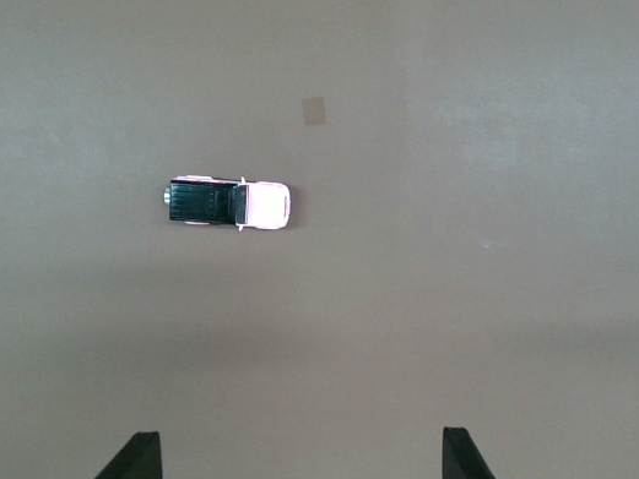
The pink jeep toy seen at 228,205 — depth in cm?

approximately 50.5 centimetres

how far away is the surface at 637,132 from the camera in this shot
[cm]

approximately 51.1 centimetres

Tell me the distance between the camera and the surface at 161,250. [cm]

approximately 55.6 centimetres

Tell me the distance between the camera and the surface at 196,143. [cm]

approximately 53.9 centimetres

